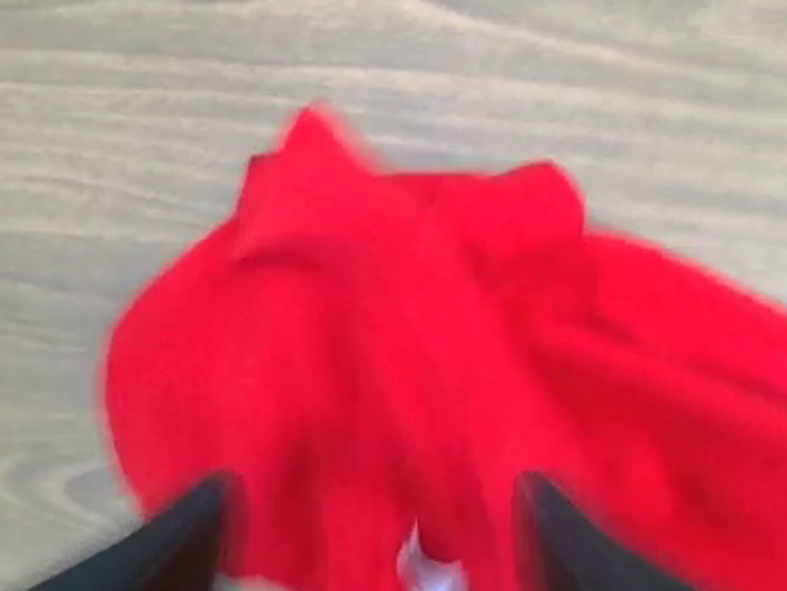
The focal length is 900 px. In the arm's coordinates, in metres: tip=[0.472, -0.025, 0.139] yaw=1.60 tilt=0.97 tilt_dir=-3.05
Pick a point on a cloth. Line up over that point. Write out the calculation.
Cloth: at (384, 345)
Going straight down, the gripper lands at: (424, 477)
Offset right in the image ≈ -0.010 m
Offset up in the image ≈ 0.036 m
Image right, in the arm's axes = (cos(yaw), sin(yaw)) = (cos(1.60), sin(1.60)) = (-0.029, 1.000)
Image up, in the arm's axes = (-sin(yaw), cos(yaw)) = (-1.000, -0.029)
Move = offset right * image right + offset up * image up = -0.010 * (-0.029, 1.000) + 0.036 * (-1.000, -0.029) = (-0.036, -0.011) m
New position = tip + move = (0.472, -0.025) + (-0.036, -0.011) = (0.436, -0.036) m
Distance to move = sqrt((-0.036)^2 + (-0.011)^2) = 0.038 m
Lined up to begin with (within 0.02 m)? 0.038 >= 0.02, so no
